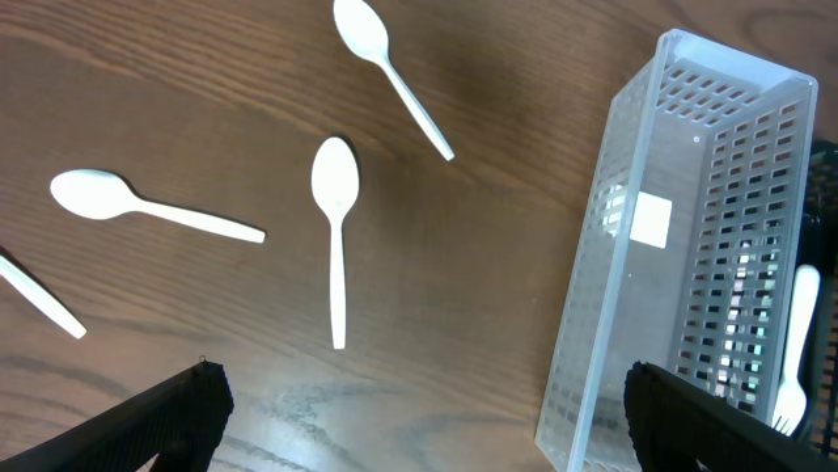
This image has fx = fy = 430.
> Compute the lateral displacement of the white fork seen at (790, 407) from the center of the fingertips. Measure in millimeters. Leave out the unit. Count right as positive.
317
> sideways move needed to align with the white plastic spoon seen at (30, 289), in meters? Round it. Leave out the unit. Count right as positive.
-0.29
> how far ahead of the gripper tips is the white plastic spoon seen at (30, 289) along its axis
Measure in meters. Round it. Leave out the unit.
0.19
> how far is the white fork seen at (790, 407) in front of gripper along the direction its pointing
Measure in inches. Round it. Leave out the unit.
8
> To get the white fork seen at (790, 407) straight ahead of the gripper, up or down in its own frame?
down
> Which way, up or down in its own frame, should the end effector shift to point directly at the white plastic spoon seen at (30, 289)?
down
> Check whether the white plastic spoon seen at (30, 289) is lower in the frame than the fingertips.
no
